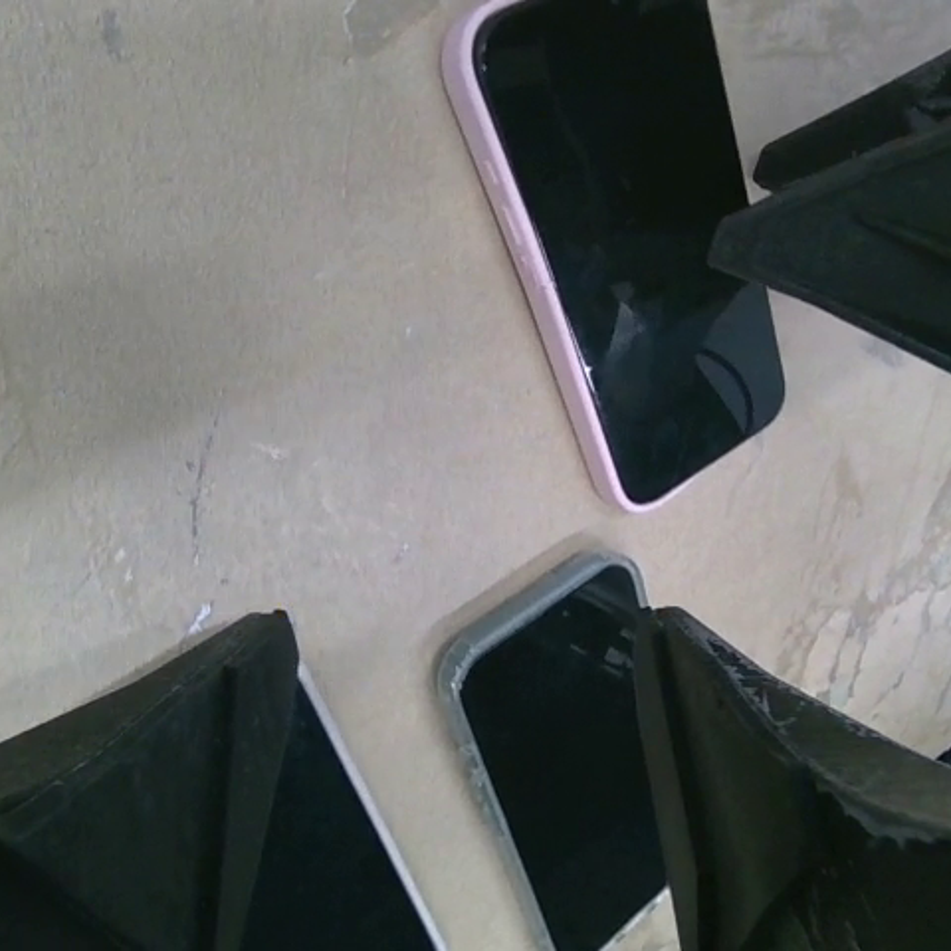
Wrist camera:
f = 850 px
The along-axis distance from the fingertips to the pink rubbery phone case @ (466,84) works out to 0.13 m.
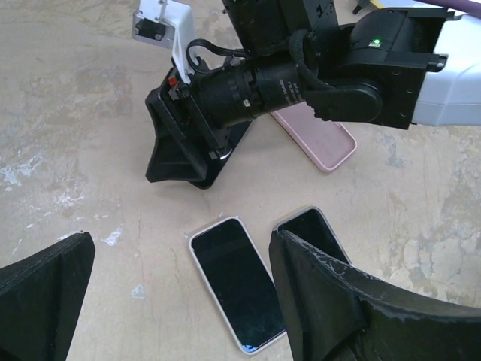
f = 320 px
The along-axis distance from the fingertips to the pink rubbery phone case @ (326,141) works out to 0.29 m.
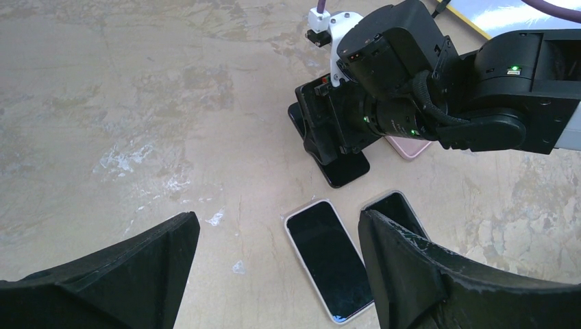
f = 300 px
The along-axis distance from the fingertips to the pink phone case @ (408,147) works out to 0.26 m.
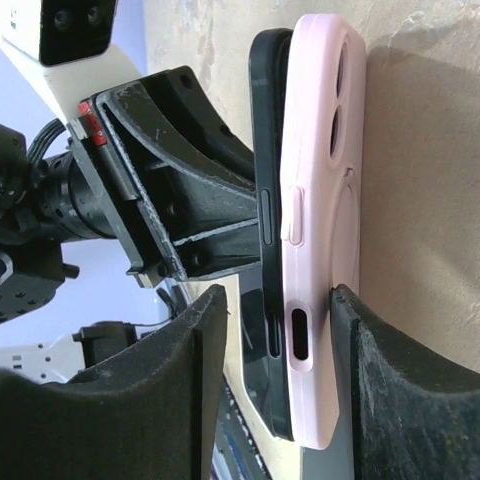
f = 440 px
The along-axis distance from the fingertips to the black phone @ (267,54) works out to 0.05 m.
